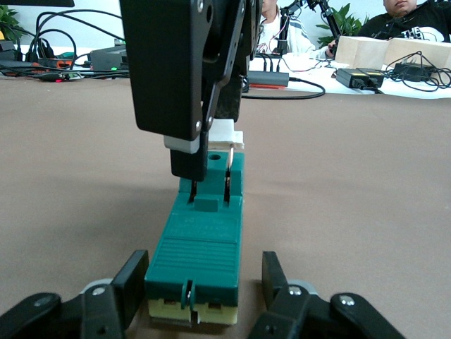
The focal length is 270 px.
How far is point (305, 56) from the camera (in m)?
1.028
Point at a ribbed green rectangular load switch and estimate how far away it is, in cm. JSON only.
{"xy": [193, 272], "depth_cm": 12.8}
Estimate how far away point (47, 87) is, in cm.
54.7
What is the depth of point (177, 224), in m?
0.155
